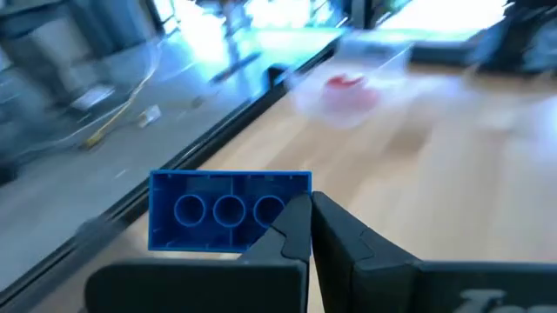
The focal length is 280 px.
range to the spot at (332, 170) (meters): 0.40
the spot at (251, 217) z distance from camera (meters): 0.11
the spot at (164, 144) depth (meters): 2.22
